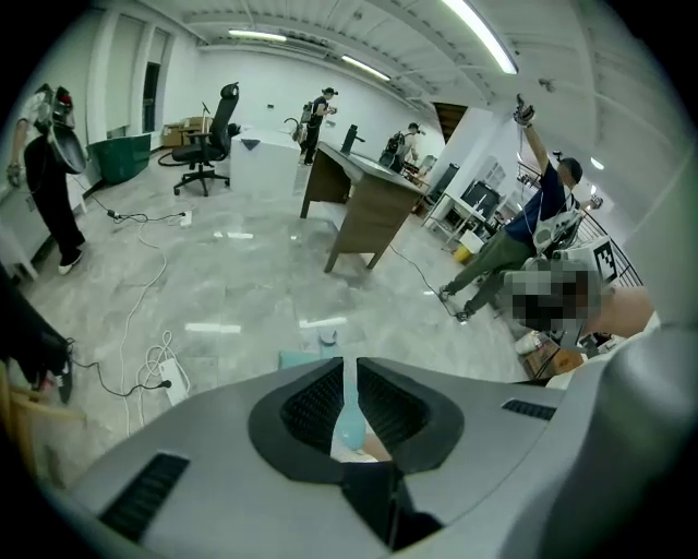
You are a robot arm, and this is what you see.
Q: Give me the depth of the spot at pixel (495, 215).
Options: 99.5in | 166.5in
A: 99.5in
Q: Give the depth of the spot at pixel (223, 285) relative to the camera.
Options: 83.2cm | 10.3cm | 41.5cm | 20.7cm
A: 83.2cm
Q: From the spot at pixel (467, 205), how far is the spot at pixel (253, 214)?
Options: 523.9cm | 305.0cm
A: 305.0cm
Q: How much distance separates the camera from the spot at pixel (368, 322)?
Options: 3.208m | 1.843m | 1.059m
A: 1.059m
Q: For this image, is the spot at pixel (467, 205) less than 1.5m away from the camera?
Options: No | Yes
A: No
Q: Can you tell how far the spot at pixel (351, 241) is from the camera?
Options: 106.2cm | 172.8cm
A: 106.2cm
